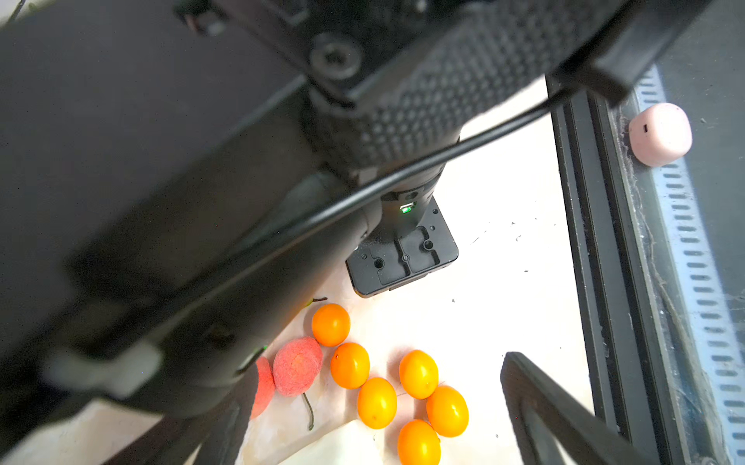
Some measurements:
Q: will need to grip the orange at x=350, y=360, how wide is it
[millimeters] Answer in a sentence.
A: For the orange at x=350, y=360, the width is 32 mm.
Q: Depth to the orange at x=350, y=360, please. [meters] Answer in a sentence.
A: The camera sees the orange at x=350, y=360 at a depth of 0.21 m.
